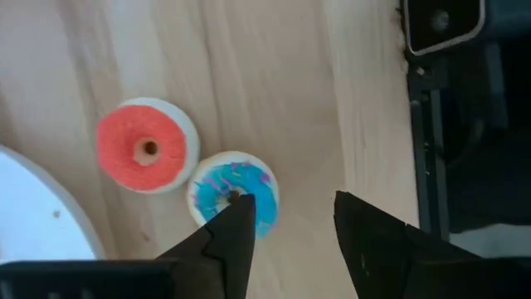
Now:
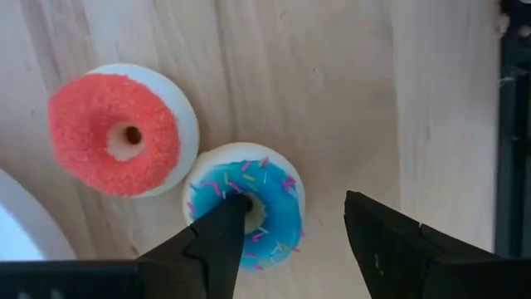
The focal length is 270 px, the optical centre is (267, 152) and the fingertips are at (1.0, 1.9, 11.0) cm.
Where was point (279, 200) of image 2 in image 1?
[259, 190]
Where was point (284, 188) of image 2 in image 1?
[262, 181]
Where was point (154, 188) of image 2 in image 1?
[167, 184]
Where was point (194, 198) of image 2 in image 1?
[198, 192]
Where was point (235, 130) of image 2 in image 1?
[222, 139]
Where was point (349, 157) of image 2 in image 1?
[307, 157]
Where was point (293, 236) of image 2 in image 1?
[270, 215]
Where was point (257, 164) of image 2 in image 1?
[241, 165]
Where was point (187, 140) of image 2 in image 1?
[191, 149]
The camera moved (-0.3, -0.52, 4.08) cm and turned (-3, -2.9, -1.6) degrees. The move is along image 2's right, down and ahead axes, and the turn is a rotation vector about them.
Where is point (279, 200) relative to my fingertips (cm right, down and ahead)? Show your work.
In image 1: (259, 190)
Lens distortion: small
Corrected for the turn = (259, 190) rotated by (3, 2.9, 1.6) degrees = (272, 176)
Parallax in y = 176 − 200 = -24 px
Pixels from centre = 176 − 152 = 24 px
Depth = (focal length × move down − pixels from centre × move ahead) / parallax = (270 × (-0.52) − 24 × 4.08) / (-24) = (-140.4 − 97.92) / (-24) = -238.32 / (-24) = 9.9 cm
Right of the camera = (x − centre x) × depth / focal length = (279 − 267) × 9.9 / 270 = 0.4 cm
Down from the camera = (y − centre y) × depth / focal length = (200 − 152) × 9.9 / 270 = 1.8 cm
Offset = (right, down, depth) − fingertips = (0.4, 1.8, 9.9) − (1.0, 1.9, 11.0) = (-0.6, -0.1, -1.1) cm
Would closing now pinch that exact spot? yes
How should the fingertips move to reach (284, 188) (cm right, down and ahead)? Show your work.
In image 1: (262, 181)
Lens distortion: small
Corrected for the turn = (262, 181) rotated by (3, 2.9, 1.6) degrees = (275, 167)
Parallax in y = 167 − 188 = -21 px
Pixels from centre = 167 − 152 = 15 px
Depth = (focal length × move down − pixels from centre × move ahead) / parallax = (270 × (-0.52) − 15 × 4.08) / (-21) = (-140.4 − 61.2) / (-21) = -201.6 / (-21) = 9.6 cm
Right of the camera = (x − centre x) × depth / focal length = (284 − 267) × 9.6 / 270 = 0.6 cm
Down from the camera = (y − centre y) × depth / focal length = (188 − 152) × 9.6 / 270 = 1.3 cm
Offset = (right, down, depth) − fingertips = (0.6, 1.3, 9.6) − (1.0, 1.9, 11.0) = (-0.4, -0.6, -1.4) cm
Would closing now pinch that exact spot? maybe
